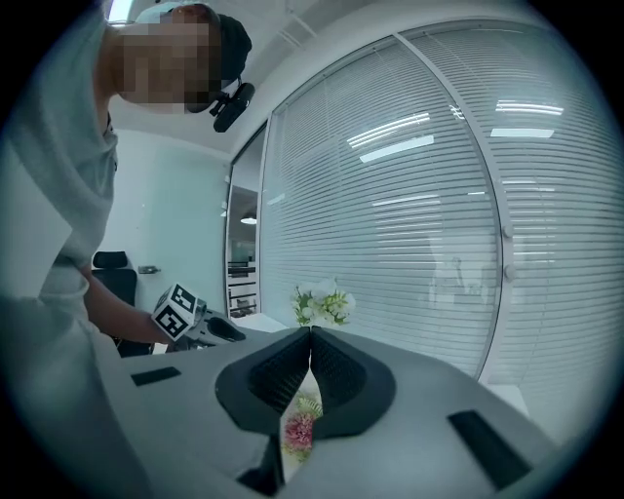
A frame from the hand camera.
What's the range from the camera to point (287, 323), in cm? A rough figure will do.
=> 73
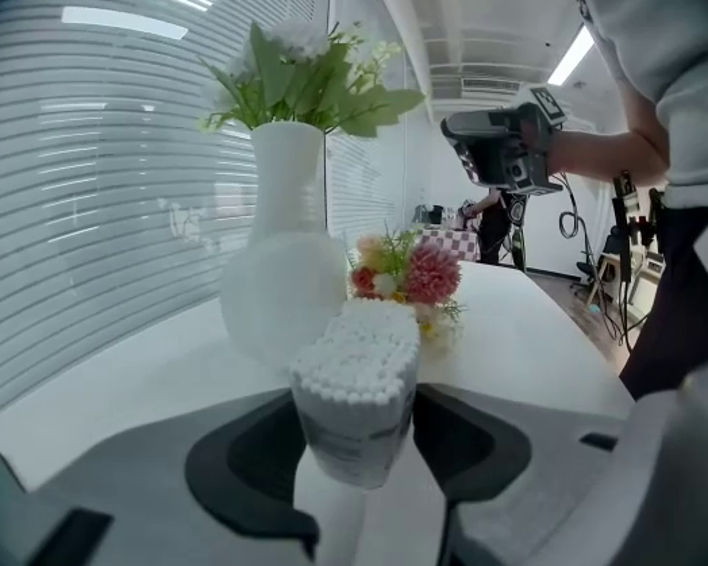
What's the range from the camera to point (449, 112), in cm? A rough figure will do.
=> 300
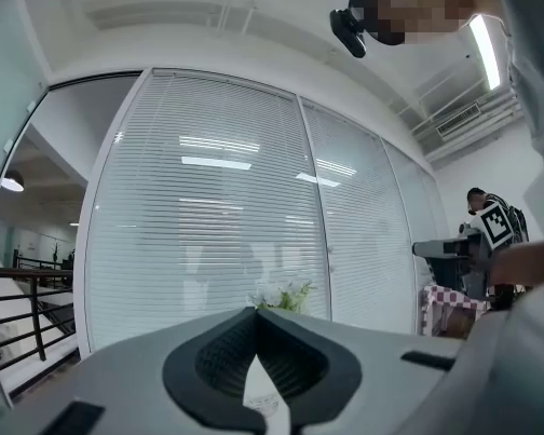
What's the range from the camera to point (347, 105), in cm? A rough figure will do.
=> 154
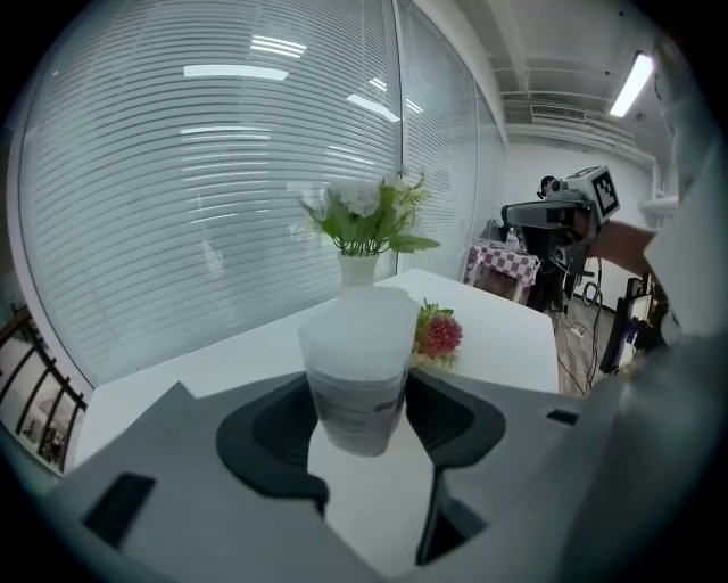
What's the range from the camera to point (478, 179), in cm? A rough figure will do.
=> 121
